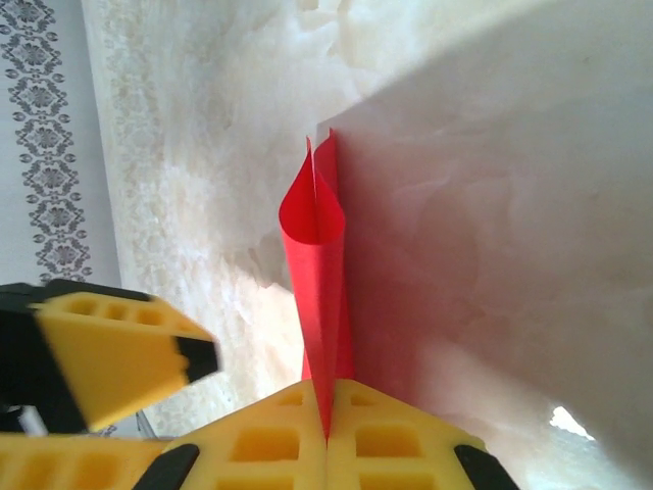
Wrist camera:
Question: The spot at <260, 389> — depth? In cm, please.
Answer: 22.5 cm

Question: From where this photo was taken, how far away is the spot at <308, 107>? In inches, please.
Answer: 5.9 in

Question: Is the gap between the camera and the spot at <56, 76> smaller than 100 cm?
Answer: yes

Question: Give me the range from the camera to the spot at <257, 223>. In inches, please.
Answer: 7.8 in

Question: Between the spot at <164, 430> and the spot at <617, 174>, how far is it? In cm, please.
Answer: 55.1 cm

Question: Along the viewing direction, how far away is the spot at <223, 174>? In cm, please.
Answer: 22.5 cm

